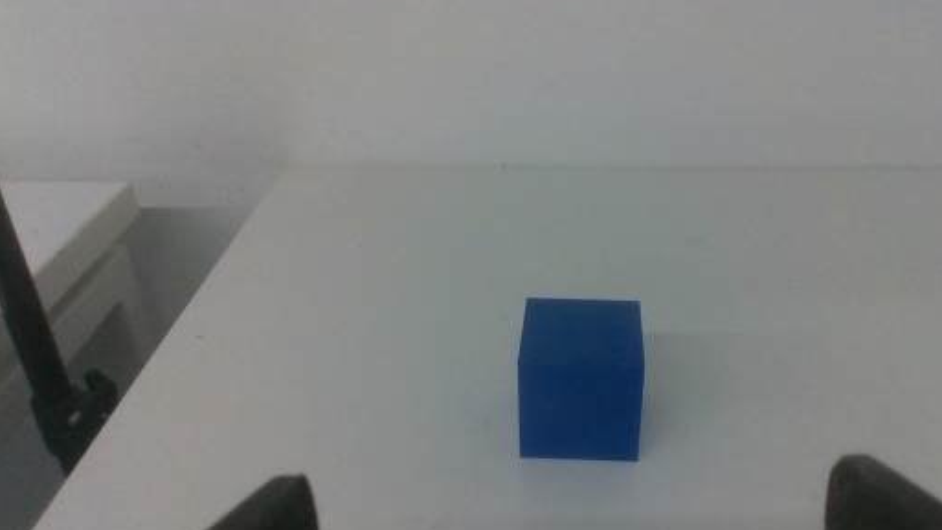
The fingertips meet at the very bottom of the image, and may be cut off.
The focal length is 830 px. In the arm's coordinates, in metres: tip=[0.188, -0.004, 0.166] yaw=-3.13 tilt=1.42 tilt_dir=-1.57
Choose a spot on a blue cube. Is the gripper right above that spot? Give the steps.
Blue cube: pixel (583, 332)
Going straight down, the gripper lands: below the image
Gap right in the image ≈ 0.010 m
Gap up in the image ≈ 0.202 m
Image right, in the arm's axes = (cos(yaw), sin(yaw)) = (cos(-3.13), sin(-3.13)) = (-1.000, -0.012)
Image up, in the arm's axes = (-sin(yaw), cos(yaw)) = (0.012, -1.000)
Move = gap right × image right + gap up × image up = 0.010 × (-1.000, -0.012) + 0.202 × (0.012, -1.000) = (-0.008, -0.202) m
New position = tip + move = (0.188, -0.004) + (-0.008, -0.202) = (0.180, -0.206) m
Distance to move = √((-0.008)² + (-0.202)²) = 0.202 m
Lined up (within 0.02 m)? 0.202 ≥ 0.02, so no
